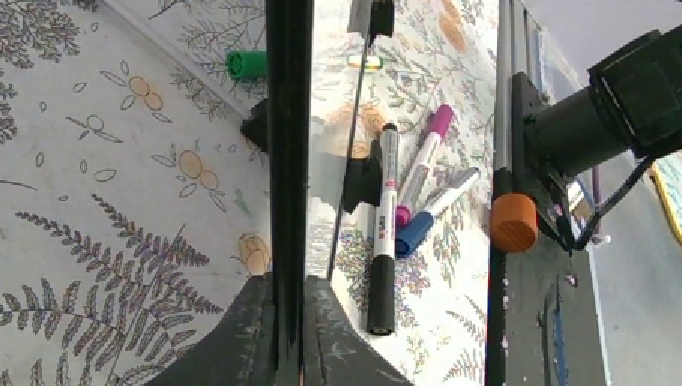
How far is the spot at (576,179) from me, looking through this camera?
approximately 603 millimetres
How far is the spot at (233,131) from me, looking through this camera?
approximately 281 millimetres
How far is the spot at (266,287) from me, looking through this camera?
approximately 130 millimetres
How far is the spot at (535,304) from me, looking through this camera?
approximately 433 millimetres
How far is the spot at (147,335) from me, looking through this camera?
approximately 201 millimetres
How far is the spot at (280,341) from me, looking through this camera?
approximately 118 millimetres
